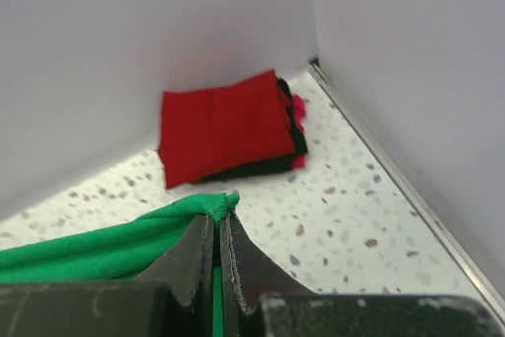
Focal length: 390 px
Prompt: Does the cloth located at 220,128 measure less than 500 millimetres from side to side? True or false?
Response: True

